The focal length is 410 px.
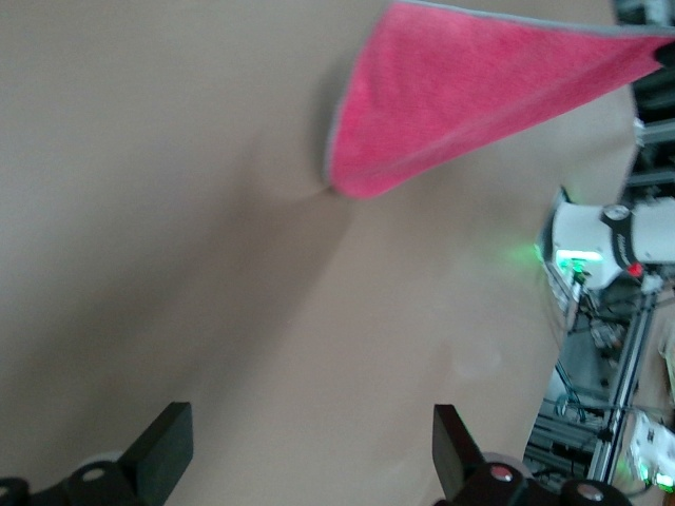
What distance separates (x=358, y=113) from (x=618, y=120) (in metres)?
1.119

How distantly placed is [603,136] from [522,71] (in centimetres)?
94.1

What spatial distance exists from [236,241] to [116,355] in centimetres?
14.4

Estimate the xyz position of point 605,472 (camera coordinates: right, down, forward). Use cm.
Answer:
(80.6, 65.6, 123.3)

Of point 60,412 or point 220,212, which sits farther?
point 220,212

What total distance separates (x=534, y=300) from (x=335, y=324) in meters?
0.530

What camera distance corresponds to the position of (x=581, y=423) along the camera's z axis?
1372 millimetres

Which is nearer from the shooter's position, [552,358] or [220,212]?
[220,212]

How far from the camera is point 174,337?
365 mm

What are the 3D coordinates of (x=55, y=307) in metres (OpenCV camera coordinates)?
(-0.216, 0.038, 0.307)

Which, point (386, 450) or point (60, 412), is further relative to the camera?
point (386, 450)

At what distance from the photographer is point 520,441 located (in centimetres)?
80.1

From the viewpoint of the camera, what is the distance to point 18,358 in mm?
293

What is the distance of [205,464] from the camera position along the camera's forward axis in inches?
15.14

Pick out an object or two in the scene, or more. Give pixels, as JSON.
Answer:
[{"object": "towel", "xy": [475, 95]}]

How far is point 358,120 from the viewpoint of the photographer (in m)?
0.432

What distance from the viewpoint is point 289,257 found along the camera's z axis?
0.445 metres

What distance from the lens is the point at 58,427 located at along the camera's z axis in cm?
30.9
